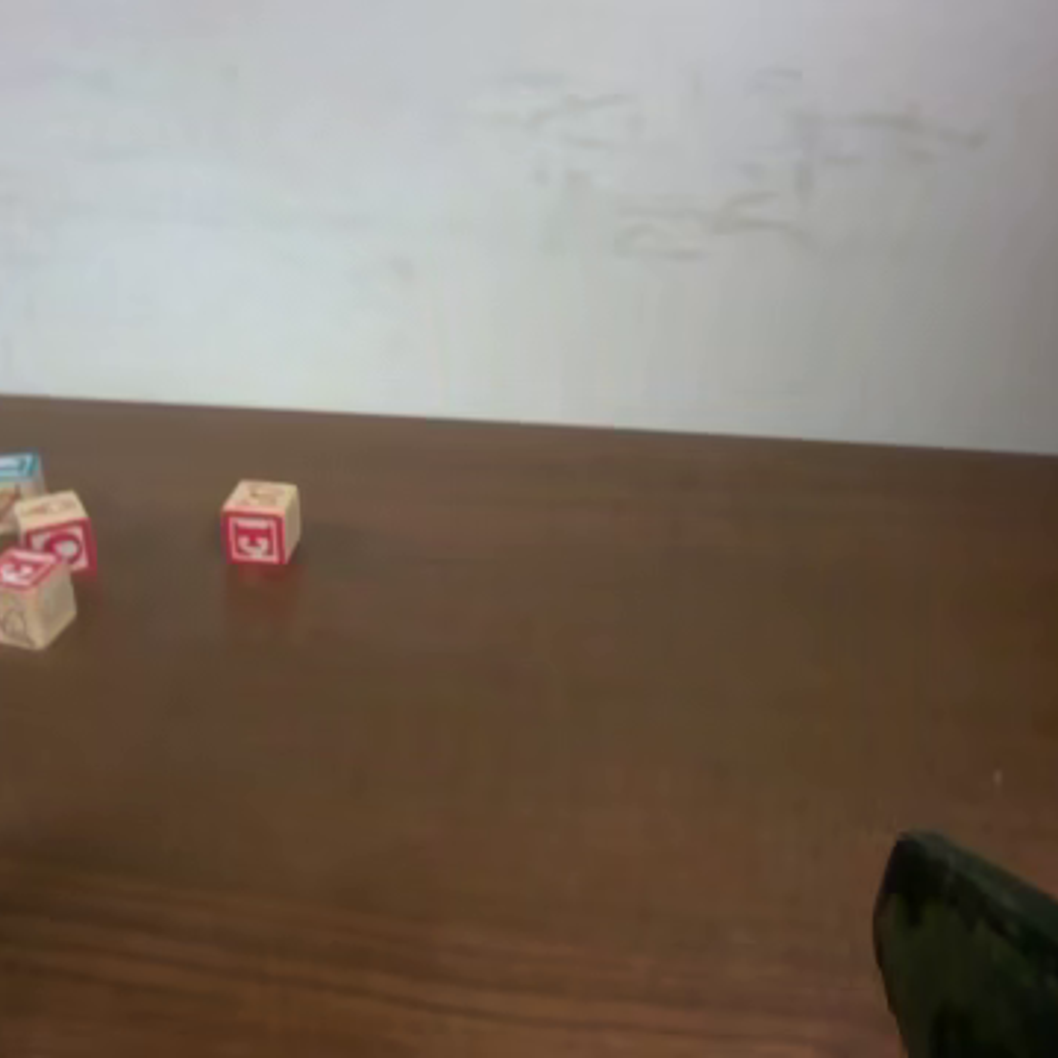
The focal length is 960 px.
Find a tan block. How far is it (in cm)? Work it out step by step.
Pixel: (19, 586)
Opposite edges: (23, 551), (23, 645)
Size in pixels = 645 − 551 = 94 px
Actual size ≈ 4.1 cm
Depth = focal length × actual size ÷ size in pixels = 960 × 4.1 ÷ 94 = 41.9 cm
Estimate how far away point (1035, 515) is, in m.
0.535
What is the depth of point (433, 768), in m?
0.351
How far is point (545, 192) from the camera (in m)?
0.561
